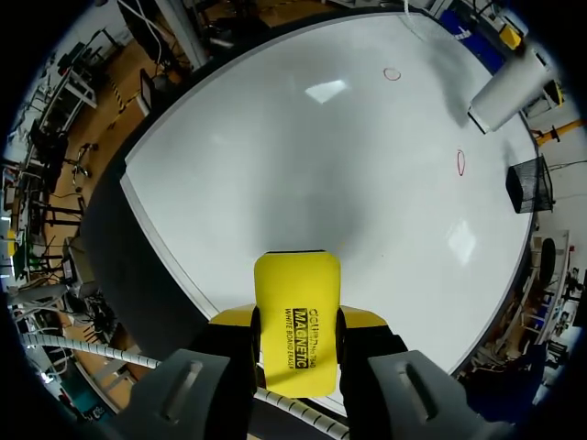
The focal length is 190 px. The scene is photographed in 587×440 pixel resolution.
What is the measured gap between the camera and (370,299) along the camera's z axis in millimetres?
175

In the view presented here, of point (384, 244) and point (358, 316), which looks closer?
point (358, 316)

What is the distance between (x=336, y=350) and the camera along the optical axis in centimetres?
8.7

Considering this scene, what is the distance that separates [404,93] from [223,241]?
0.29 m

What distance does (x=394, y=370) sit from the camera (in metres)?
0.04

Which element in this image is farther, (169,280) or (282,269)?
(169,280)

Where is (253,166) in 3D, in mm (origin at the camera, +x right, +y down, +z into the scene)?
(-43, -57, 179)

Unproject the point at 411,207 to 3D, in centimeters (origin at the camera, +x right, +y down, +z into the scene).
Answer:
(12.0, -1.8, 18.0)

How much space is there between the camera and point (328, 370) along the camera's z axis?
86mm

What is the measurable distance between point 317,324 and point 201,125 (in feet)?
0.73

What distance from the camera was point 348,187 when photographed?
0.18 meters

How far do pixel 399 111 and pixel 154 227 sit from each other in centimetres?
32.0

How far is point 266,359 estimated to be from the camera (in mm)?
87

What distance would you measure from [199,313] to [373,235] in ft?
0.65

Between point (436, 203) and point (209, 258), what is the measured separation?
0.25m

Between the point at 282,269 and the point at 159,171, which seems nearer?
the point at 282,269

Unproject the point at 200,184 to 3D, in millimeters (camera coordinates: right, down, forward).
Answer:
(-100, -41, 177)

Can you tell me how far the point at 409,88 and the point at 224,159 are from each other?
262mm

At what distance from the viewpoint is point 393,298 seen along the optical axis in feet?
0.58

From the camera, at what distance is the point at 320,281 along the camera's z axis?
0.308 feet

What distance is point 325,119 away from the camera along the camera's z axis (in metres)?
0.18
